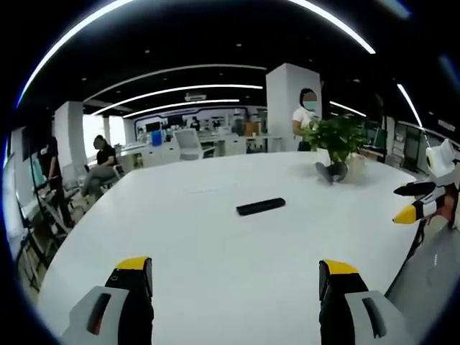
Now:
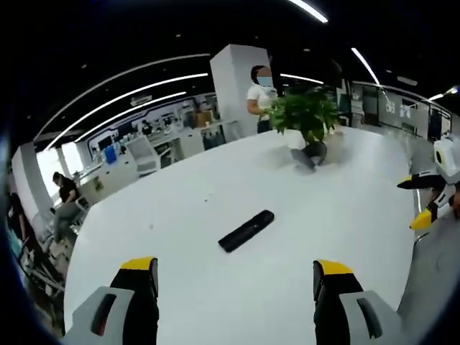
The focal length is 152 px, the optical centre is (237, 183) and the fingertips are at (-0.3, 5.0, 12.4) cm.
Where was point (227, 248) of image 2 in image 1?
[242, 212]
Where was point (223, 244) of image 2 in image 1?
[239, 209]
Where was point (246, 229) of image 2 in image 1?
[260, 205]
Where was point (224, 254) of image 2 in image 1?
[238, 216]
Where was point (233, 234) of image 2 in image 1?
[249, 205]
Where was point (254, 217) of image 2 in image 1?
[270, 200]
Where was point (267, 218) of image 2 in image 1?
[279, 203]
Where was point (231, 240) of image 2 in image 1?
[247, 208]
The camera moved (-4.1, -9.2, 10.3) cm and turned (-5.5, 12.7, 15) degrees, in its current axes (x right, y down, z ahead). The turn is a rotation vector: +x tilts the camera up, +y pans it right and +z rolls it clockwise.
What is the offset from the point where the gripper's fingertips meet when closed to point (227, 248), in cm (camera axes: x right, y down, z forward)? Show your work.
Same point in image 1: (242, 212)
Lens distortion: too large to triangulate
Estimated depth ~ 30.6 cm
Right of the camera ~ -2.2 cm
Down from the camera ~ 13.8 cm
From the fingertips = (right, down, depth) - fingertips = (-2.2, 13.8, 30.6) - (-0.3, 5.0, 12.4) = (-1.9, 8.8, 18.2) cm
Between the fingers? no
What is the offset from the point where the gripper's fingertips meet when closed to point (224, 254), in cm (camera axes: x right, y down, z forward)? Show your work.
Same point in image 1: (238, 216)
Lens distortion: too large to triangulate
Estimated depth ~ 30.2 cm
Right of the camera ~ -2.8 cm
Down from the camera ~ 15.1 cm
From the fingertips = (right, down, depth) - fingertips = (-2.8, 15.1, 30.2) - (-0.3, 5.0, 12.4) = (-2.5, 10.1, 17.8) cm
Between the fingers? no
